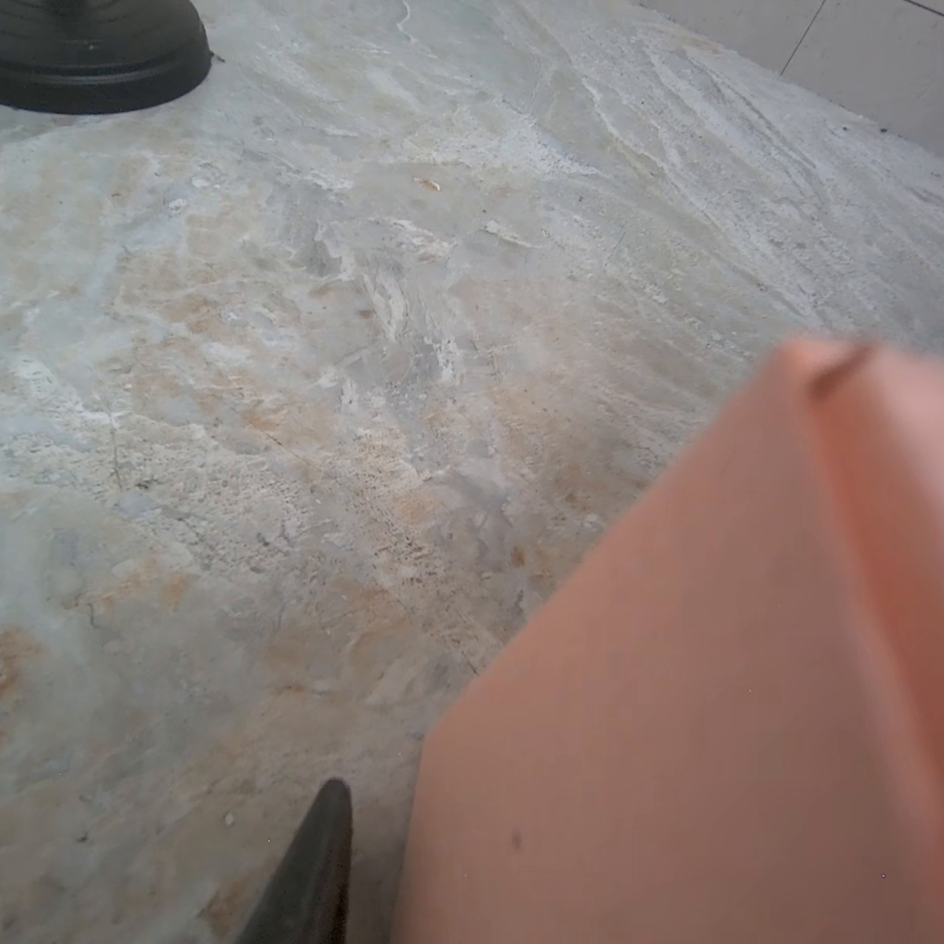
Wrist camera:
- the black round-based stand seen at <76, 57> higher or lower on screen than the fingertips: higher
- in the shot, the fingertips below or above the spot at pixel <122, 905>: above
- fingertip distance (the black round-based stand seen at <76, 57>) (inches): 11
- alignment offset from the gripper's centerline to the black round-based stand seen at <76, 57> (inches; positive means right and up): (-5, 6)
